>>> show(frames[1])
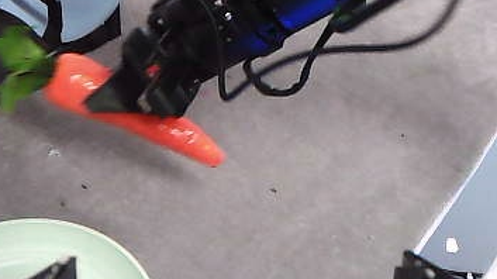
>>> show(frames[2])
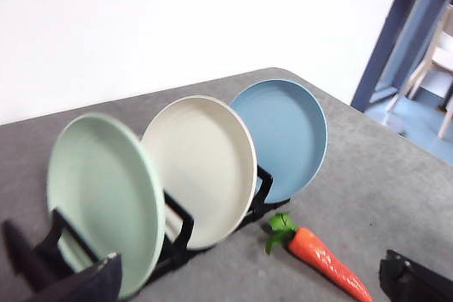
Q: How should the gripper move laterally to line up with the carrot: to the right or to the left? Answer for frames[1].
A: Left
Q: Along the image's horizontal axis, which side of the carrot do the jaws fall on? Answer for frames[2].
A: Left
